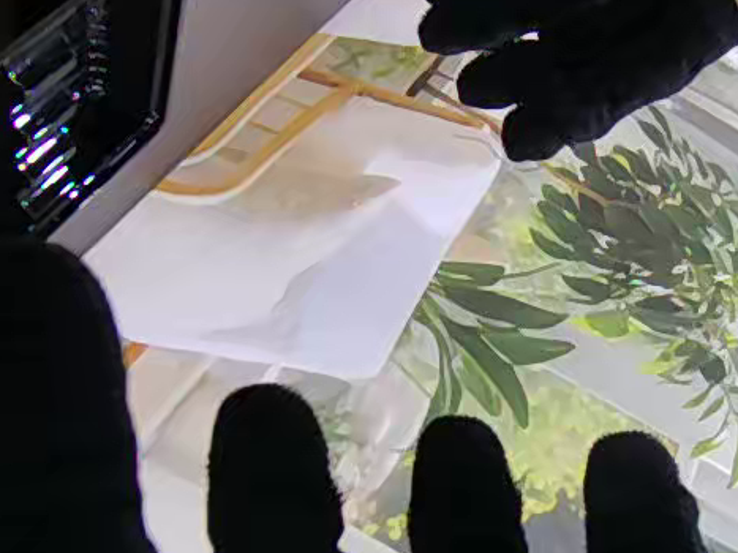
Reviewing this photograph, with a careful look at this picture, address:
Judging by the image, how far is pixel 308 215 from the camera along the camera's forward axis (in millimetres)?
641

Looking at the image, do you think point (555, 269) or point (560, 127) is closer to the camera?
point (560, 127)

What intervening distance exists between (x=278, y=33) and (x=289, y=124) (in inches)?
2.54

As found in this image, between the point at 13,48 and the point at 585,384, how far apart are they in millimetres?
429

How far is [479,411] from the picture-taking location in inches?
23.00

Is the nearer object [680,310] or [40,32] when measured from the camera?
[40,32]

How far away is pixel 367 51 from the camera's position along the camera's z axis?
73.6 cm

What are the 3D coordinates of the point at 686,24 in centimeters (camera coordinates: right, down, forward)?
(10.1, -7.9, 27.2)

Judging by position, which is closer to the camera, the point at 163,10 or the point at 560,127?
the point at 560,127

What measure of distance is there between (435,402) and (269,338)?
119mm

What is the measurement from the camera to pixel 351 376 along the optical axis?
57.9cm

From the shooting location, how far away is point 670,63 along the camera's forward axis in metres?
0.275

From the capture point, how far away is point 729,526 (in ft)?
1.834

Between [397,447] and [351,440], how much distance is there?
1.18 inches

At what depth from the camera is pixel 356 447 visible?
55.2cm

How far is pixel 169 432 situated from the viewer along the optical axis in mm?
545

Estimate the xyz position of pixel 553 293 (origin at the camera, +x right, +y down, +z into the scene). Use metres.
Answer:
(0.143, 0.013, 0.651)
